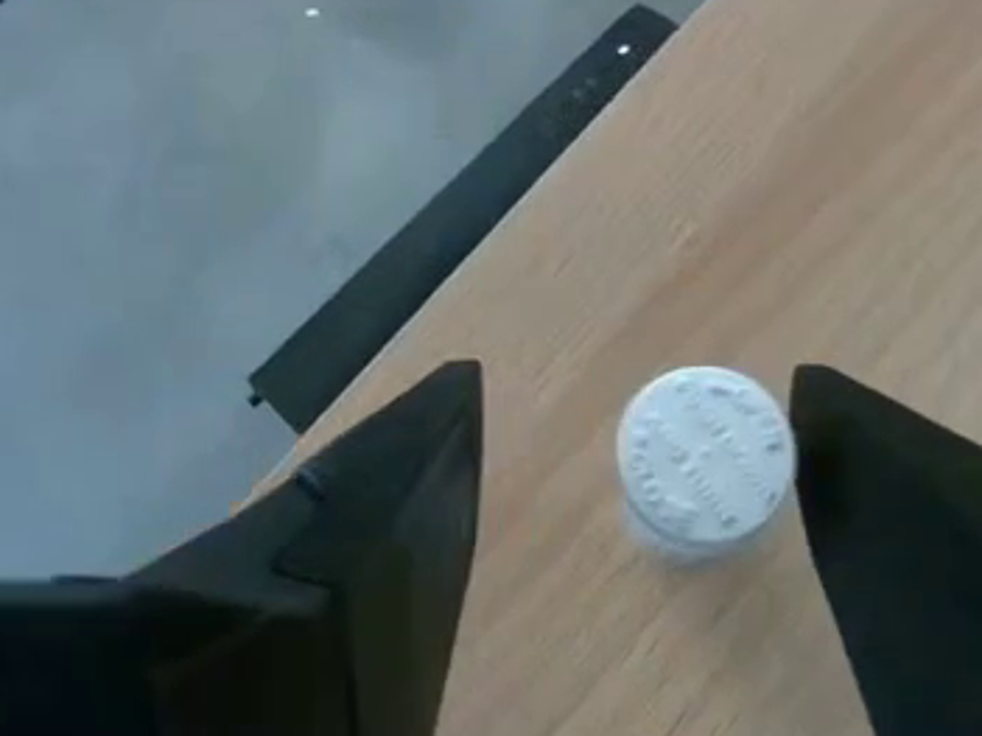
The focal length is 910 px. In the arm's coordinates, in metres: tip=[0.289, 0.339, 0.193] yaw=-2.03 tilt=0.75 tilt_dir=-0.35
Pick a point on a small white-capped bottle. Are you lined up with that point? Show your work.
Small white-capped bottle: pixel (703, 457)
Where the gripper would land if lowered vertically: (654, 409)
Gap right in the picture ≈ 0.005 m
Gap up in the picture ≈ -0.009 m
Picture right, in the arm's axes = (cos(yaw), sin(yaw)) = (cos(-2.03), sin(-2.03)) = (-0.443, -0.896)
Picture up, in the arm's axes = (-sin(yaw), cos(yaw)) = (0.896, -0.443)
Move = gap right × picture right + gap up × picture up = 0.005 × (-0.443, -0.896) + (-0.009) × (0.896, -0.443) = (-0.010, 0.000) m
Target = tip + move = (0.289, 0.339) + (-0.010, 0.000) = (0.279, 0.339) m
Length of the move = √((-0.010)² + 0.000²) = 0.010 m
Lined up (within 0.02 m)? 0.010 < 0.02, so yes
